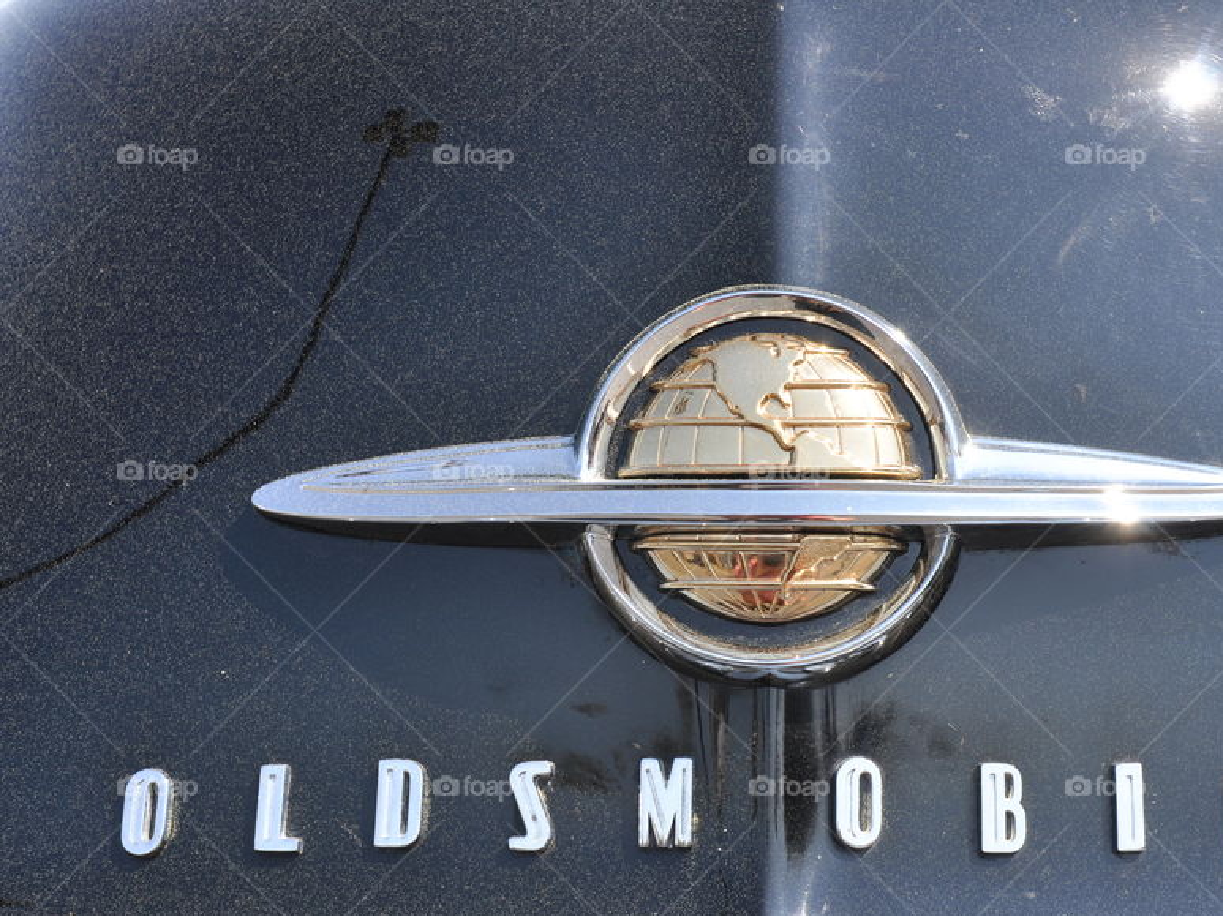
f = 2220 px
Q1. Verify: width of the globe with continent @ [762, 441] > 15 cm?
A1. Nope.

